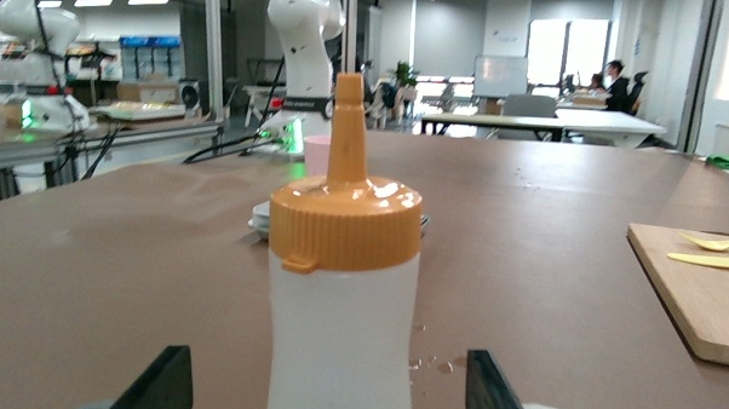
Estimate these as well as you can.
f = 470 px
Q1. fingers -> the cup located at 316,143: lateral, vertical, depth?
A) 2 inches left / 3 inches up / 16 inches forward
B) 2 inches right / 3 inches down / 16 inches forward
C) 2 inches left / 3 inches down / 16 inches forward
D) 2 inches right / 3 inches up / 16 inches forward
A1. A

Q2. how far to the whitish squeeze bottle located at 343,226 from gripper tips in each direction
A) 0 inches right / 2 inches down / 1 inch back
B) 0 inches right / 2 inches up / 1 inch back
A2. B

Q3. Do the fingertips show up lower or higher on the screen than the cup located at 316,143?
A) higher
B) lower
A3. B

